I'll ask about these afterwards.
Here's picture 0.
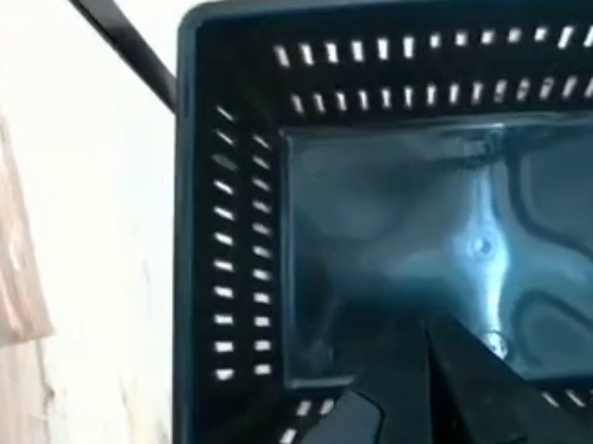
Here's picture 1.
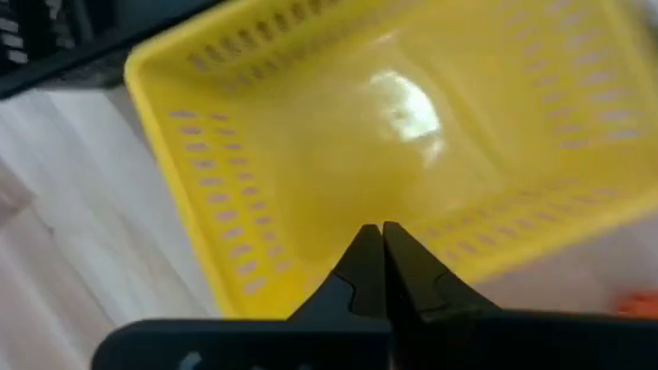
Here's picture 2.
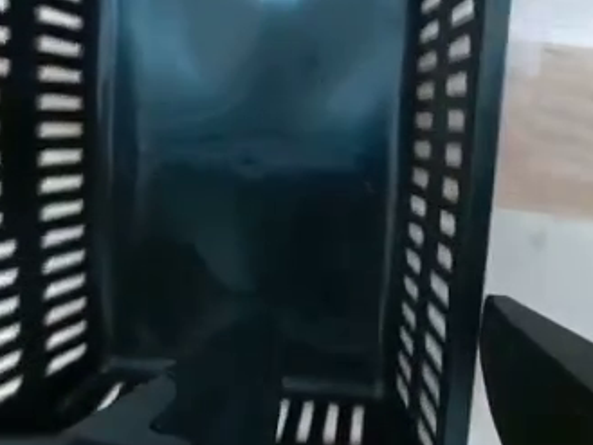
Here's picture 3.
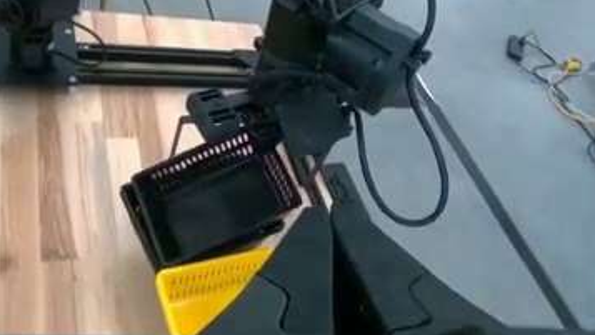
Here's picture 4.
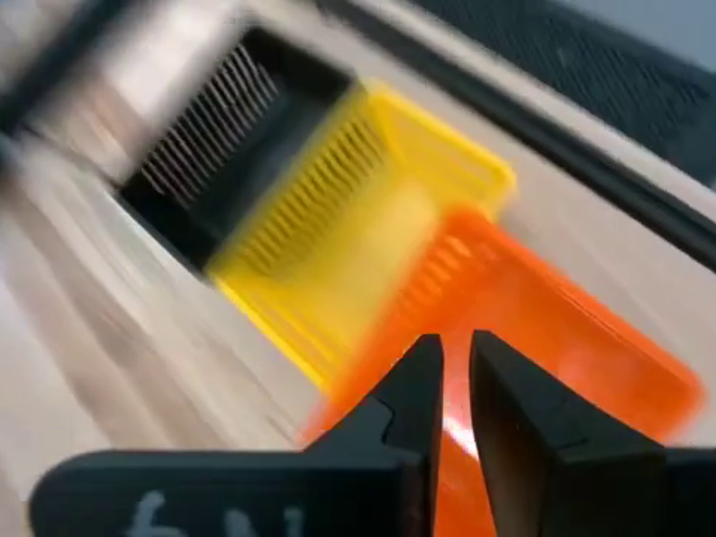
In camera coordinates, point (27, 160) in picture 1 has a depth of 26.0 centimetres.
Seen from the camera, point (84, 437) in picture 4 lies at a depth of 43.3 centimetres.
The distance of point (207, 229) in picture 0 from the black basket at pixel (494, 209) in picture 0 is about 9.2 centimetres.
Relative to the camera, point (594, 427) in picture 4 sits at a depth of 6.0 centimetres.
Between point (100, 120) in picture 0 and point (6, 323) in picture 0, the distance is 9.6 centimetres.
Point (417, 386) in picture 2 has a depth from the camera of 13.5 centimetres.
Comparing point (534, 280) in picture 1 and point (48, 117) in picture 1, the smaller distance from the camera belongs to point (534, 280) in picture 1.
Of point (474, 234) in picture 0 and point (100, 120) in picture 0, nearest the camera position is point (474, 234) in picture 0.
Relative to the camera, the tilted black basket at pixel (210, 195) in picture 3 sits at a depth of 57.5 centimetres.
